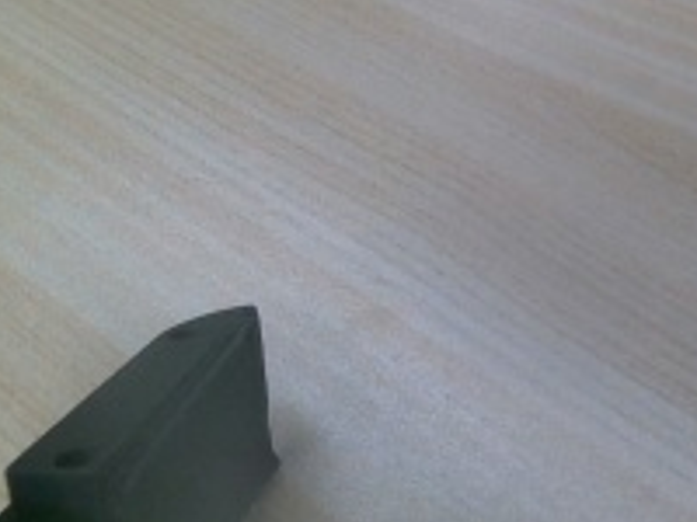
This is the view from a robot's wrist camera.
Q: At what distance from the camera does the surface at x=684, y=408 appear? Answer in m. Roughly is fine. Reply in plain English.
A: The z-distance from the camera to the surface at x=684, y=408 is 0.10 metres.
Q: Answer this for the image: the surface at x=541, y=426 closer to the camera than the surface at x=346, y=207?
A: yes
Q: which is nearer, the surface at x=541, y=276 or the surface at x=155, y=429
Reply in plain English.
A: Between the surface at x=541, y=276 and the surface at x=155, y=429, the one closer to the camera is the surface at x=155, y=429.
Q: depth from camera for the surface at x=186, y=172
Answer in m. Roughly is fine. Reply in plain English.
A: The estimated depth of the surface at x=186, y=172 from the camera is 0.14 metres.
Q: What's the distance from my viewpoint to the surface at x=172, y=321? Answer in m. Roughly is fine. Reply in plain English.
A: Along the camera's viewing axis, the surface at x=172, y=321 is 0.12 metres out.
Q: How far from the surface at x=541, y=276 is the surface at x=186, y=172? Answer in m. Roughly is fine. Reply in plain English.
A: Between the surface at x=186, y=172 and the surface at x=541, y=276, the distance is 0.06 metres.
Q: distance from the surface at x=684, y=408 to the surface at x=346, y=207? Answer in m. Roughly is fine. Reply in plain English.
A: The direct distance between the surface at x=684, y=408 and the surface at x=346, y=207 works out to 0.06 metres.
